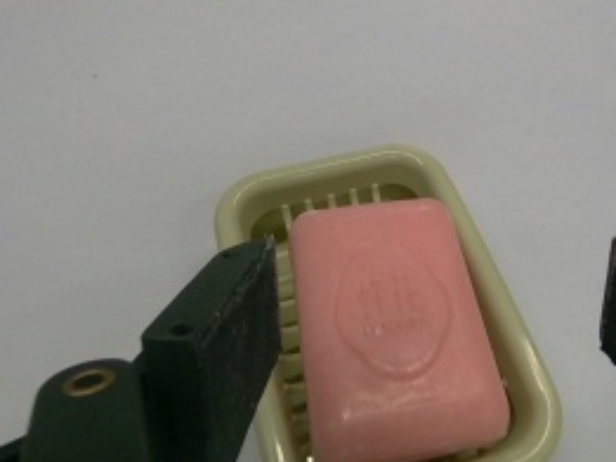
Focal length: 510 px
Along whichever side is longest, how long is the soap bar at <407, 392>? No need to be exact.
~7 cm.
What would you say the width of the soap bar at <407, 392> is? No need to be exact.
~5 cm.
